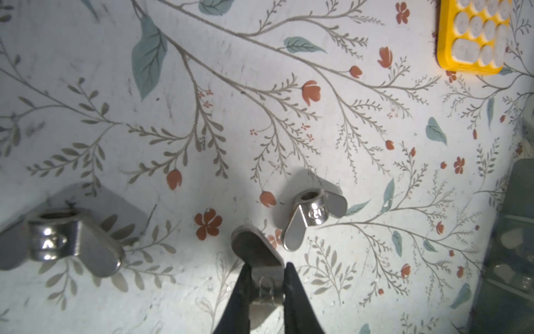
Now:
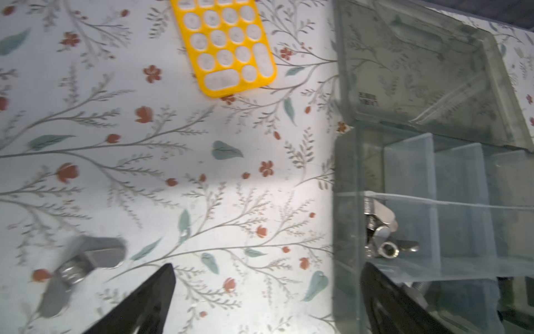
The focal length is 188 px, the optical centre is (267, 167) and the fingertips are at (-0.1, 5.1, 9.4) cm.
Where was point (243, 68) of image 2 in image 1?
[484, 47]
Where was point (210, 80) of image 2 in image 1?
[457, 47]
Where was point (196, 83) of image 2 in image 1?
[432, 43]
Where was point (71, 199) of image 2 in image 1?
[308, 125]
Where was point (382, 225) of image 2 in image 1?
out of view
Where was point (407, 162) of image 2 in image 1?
out of view
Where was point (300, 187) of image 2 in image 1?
[476, 196]
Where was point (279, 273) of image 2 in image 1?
[441, 274]
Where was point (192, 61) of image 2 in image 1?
[446, 17]
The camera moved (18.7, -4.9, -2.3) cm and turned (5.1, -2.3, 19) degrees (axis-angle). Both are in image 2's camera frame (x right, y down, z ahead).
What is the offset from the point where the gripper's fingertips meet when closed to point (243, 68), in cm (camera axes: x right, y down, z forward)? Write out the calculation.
Same point in image 1: (484, 47)
Lens distortion: small
With the camera's turn undone = (484, 47) rotated by (-5.1, 2.3, -19) degrees = (439, 3)
Parallax in x = 439 - 243 = 196 px
Pixels from centre = 439 - 267 = 172 px
Depth = (focal length × move right - pixels from centre × move ahead) / parallax = (188 × 18.7 - 172 × (-2.3)) / 196 = (3515.6 - (-395.6)) / 196 = 3911.2 / 196 = 20.0 cm
Right of the camera ≈ -2.5 cm
Down from the camera ≈ -9.8 cm
Offset = (right, down, depth) - fingertips = (-2.5, -9.8, 20.0) - (-0.1, 5.1, 9.4) = (-2.4, -14.9, 10.6) cm
Between the fingers? no
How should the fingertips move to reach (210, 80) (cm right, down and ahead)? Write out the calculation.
Same point in image 1: (457, 47)
Lens distortion: small
With the camera's turn undone = (457, 47) rotated by (-5.1, 2.3, -19) degrees = (413, 12)
Parallax in x = 413 - 210 = 203 px
Pixels from centre = 413 - 267 = 146 px
Depth = (focal length × move right - pixels from centre × move ahead) / parallax = (188 × 18.7 - 146 × (-2.3)) / 203 = (3515.6 - (-335.8)) / 203 = 3851.4 / 203 = 19.0 cm
Right of the camera ≈ -5.8 cm
Down from the camera ≈ -8.2 cm
Offset = (right, down, depth) - fingertips = (-5.8, -8.2, 19.0) - (-0.1, 5.1, 9.4) = (-5.7, -13.3, 9.6) cm
Between the fingers? no
